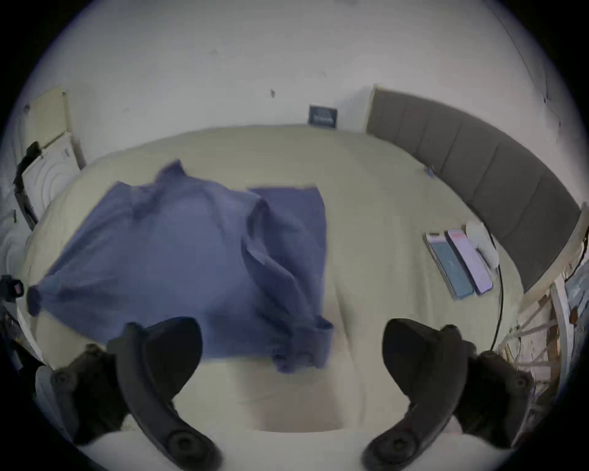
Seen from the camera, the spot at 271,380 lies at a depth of 136 mm.
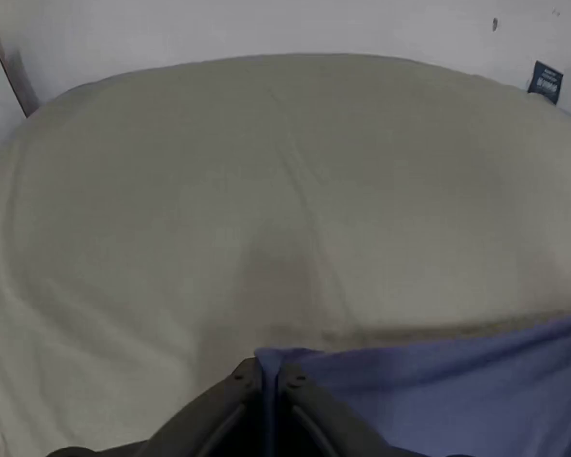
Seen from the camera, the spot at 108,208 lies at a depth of 239 mm.
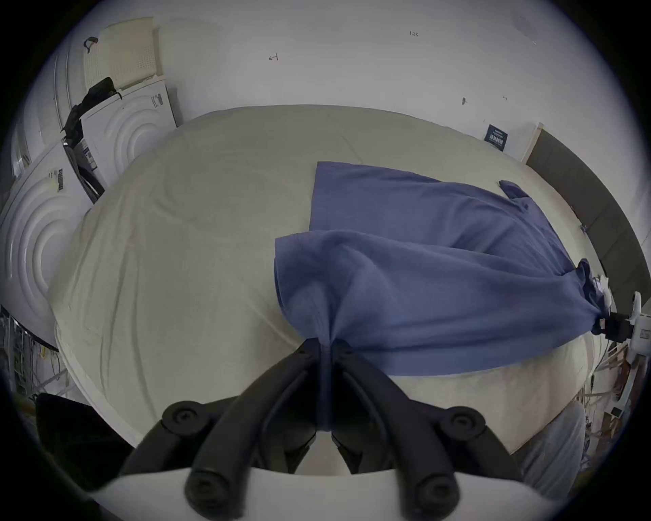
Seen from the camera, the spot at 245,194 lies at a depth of 254 mm.
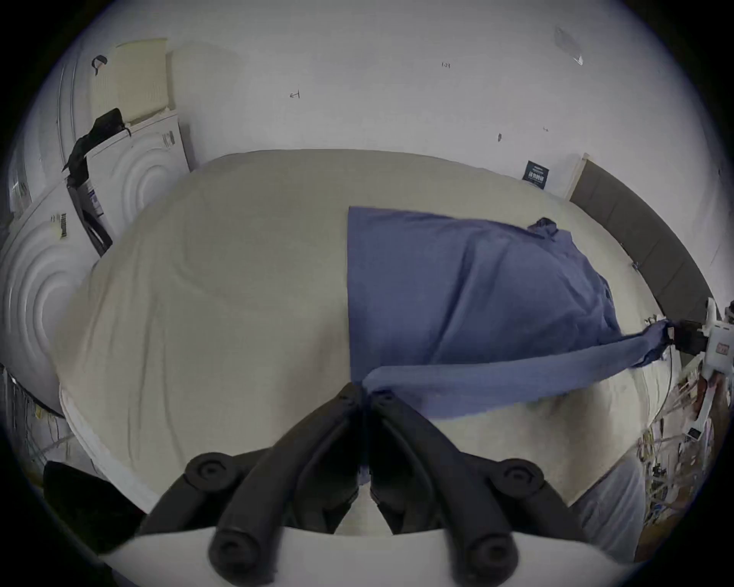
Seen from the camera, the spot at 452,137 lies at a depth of 790 mm.
